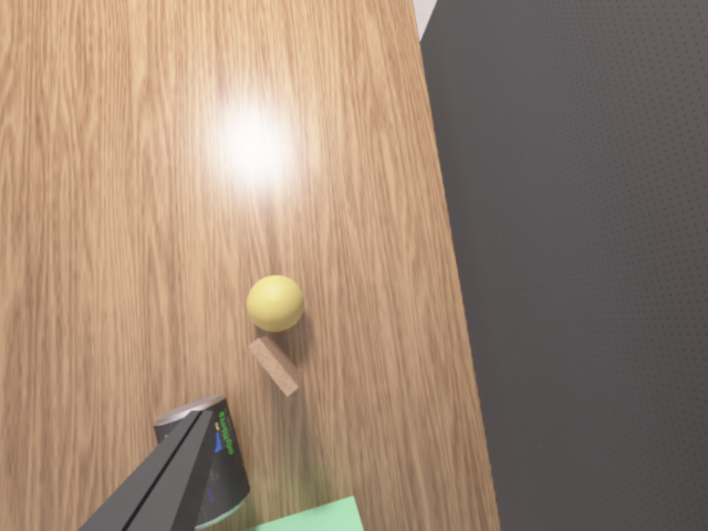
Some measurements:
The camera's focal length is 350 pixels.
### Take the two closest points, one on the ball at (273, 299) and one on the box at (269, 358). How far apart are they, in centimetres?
0.6

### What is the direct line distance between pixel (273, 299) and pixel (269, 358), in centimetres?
7.6

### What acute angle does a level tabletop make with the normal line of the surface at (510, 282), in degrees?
0

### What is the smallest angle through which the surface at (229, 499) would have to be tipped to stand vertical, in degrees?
51

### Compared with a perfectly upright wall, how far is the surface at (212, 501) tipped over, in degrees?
74

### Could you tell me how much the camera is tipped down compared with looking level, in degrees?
77

